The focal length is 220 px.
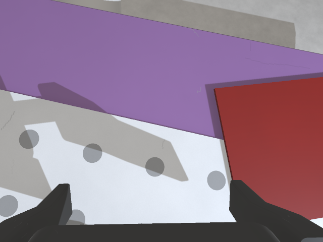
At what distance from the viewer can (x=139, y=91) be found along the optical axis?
17.0cm

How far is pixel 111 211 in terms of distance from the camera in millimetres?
149

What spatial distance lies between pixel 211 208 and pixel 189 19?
3.345ft

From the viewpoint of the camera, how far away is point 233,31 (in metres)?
1.047

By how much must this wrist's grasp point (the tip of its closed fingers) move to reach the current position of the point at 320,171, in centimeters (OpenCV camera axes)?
(12.5, -1.1, 3.7)

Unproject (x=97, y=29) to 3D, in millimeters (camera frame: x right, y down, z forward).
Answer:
(-52, -75, 176)

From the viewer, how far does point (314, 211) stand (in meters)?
0.168

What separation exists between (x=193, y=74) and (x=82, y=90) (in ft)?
0.287

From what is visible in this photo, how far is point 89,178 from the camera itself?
151mm

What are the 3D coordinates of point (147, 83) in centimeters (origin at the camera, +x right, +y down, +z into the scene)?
(-1.1, -3.0, 17.3)

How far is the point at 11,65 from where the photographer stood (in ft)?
0.523

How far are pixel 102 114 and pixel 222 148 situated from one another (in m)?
0.094

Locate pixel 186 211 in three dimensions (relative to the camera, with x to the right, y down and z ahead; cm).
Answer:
(1.7, 6.3, 15.7)

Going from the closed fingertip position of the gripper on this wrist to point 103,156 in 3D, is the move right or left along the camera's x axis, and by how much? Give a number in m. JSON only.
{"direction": "left", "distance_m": 0.034}

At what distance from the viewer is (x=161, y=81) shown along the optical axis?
17.5 cm

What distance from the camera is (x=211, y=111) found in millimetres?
176

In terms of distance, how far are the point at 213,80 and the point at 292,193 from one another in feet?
0.330

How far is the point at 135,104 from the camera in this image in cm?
16.8

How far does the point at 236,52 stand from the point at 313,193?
12.2cm

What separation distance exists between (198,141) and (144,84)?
6.0cm
